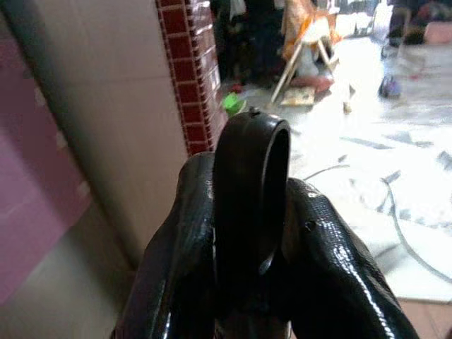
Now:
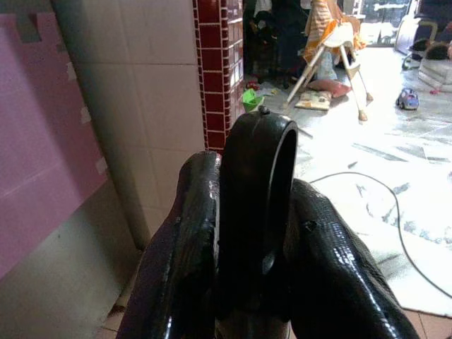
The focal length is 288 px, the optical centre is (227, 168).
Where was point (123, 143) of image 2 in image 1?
[106, 163]
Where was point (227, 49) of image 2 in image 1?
[199, 58]
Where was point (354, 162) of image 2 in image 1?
[343, 155]
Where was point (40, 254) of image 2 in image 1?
[25, 291]
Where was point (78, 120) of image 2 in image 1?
[53, 146]
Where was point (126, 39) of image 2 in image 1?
[94, 58]
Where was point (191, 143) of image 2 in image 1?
[174, 157]
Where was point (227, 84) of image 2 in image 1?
[203, 93]
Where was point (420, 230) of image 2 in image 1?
[416, 217]
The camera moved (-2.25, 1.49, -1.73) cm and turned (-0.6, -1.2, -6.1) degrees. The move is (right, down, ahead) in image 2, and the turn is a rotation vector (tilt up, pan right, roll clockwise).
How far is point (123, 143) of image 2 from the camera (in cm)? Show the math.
Same point in image 1: (106, 163)
Lens distortion: small
Without the rotation = (106, 163) rotated by (0.6, 1.2, 6.1) degrees = (114, 148)
Parallax in x = 114 − 123 = -9 px, too small to triangulate
Depth ≈ 85.1 cm
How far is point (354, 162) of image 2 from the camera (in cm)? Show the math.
Same point in image 1: (343, 155)
Lens distortion: small
Without the rotation = (343, 155) rotated by (0.6, 1.2, 6.1) degrees = (351, 165)
Parallax in x = 351 − 354 = -3 px, too small to triangulate
Depth ≈ 161.6 cm
